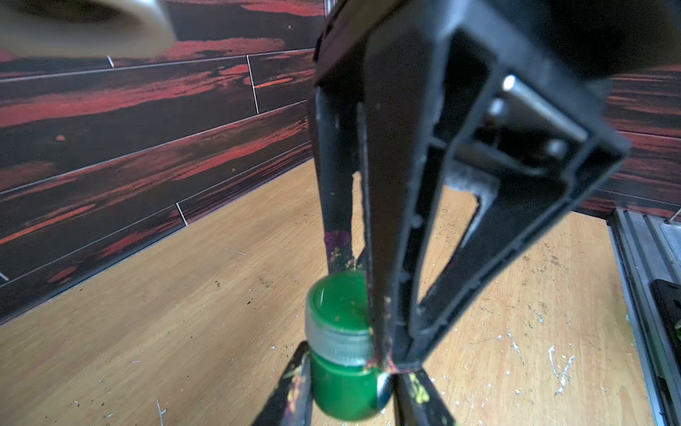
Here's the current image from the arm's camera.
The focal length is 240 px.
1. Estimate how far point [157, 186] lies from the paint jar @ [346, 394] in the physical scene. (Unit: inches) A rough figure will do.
~20 in
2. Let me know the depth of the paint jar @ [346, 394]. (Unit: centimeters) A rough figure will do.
~7 cm
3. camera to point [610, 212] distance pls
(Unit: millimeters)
~505 mm
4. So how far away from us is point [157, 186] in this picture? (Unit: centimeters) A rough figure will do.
~43 cm
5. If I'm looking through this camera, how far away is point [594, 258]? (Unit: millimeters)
~404 mm
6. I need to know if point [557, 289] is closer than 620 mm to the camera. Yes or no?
Yes
